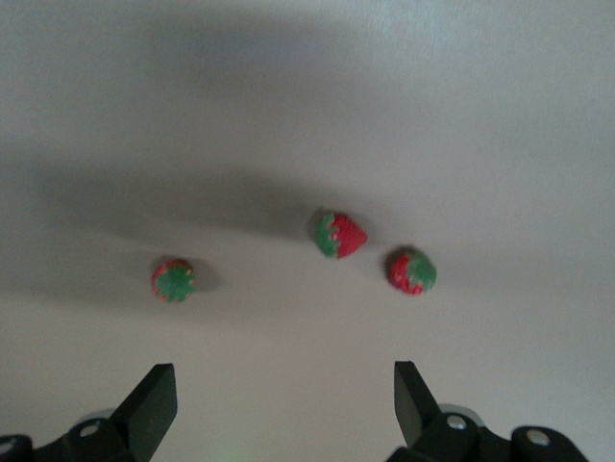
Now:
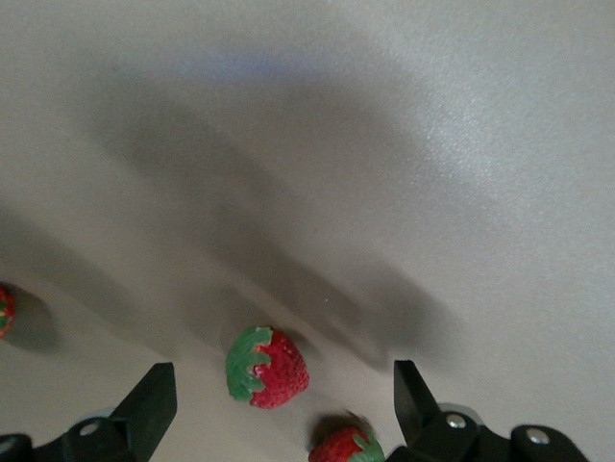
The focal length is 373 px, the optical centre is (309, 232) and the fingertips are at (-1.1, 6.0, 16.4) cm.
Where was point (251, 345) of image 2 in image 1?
[326, 227]
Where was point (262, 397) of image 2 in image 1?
[345, 252]
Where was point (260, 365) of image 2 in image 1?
[334, 233]
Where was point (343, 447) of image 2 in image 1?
[403, 263]
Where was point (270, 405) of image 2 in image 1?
[351, 255]
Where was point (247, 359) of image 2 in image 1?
[326, 233]
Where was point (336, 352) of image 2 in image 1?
[379, 215]
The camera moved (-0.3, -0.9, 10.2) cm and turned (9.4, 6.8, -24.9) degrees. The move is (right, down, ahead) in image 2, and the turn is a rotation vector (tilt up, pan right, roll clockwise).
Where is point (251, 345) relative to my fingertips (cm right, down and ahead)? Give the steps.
Match in image 1: (326, 227)
Lens distortion: small
Corrected for the turn = (326, 227) rotated by (-9.4, -6.8, 24.9) degrees = (270, 285)
Shift in y = 285 − 345 = -60 px
Pixels from centre = 285 − 232 = 53 px
Depth = (focal length × move down − pixels from centre × move ahead) ÷ shift = (373 × (-0.9) − 53 × 10.2) ÷ (-60) = (-335.7 − 540.6) ÷ (-60) = -876.3 ÷ (-60) = 14.6 cm
Right of the camera = (x − centre x) × depth ÷ focal length = (251 − 309) × 14.6 ÷ 373 = -2.3 cm
Down from the camera = (y − centre y) × depth ÷ focal length = (345 − 232) × 14.6 ÷ 373 = 4.4 cm
From the fingertips = (right, down, depth) − fingertips = (-2.3, 4.4, 14.6) − (-1.1, 6.0, 16.4) = (-1.2, -1.6, -1.8) cm
If I closed now, would that point be between the fingertips? maybe
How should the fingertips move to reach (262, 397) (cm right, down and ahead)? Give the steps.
Match in image 1: (345, 252)
Lens distortion: small
Corrected for the turn = (345, 252) rotated by (-9.4, -6.8, 24.9) degrees = (277, 317)
Shift in y = 317 − 397 = -80 px
Pixels from centre = 317 − 232 = 85 px
Depth = (focal length × move down − pixels from centre × move ahead) ÷ shift = (373 × (-0.9) − 85 × 10.2) ÷ (-80) = (-335.7 − 867) ÷ (-80) = -1202.7 ÷ (-80) = 15.0 cm
Right of the camera = (x − centre x) × depth ÷ focal length = (262 − 309) × 15.0 ÷ 373 = -1.9 cm
Down from the camera = (y − centre y) × depth ÷ focal length = (397 − 232) × 15.0 ÷ 373 = 6.6 cm
From the fingertips = (right, down, depth) − fingertips = (-1.9, 6.6, 15.0) − (-1.1, 6.0, 16.4) = (-0.8, 0.6, -1.4) cm
If I closed now, would that point be between the fingertips? yes
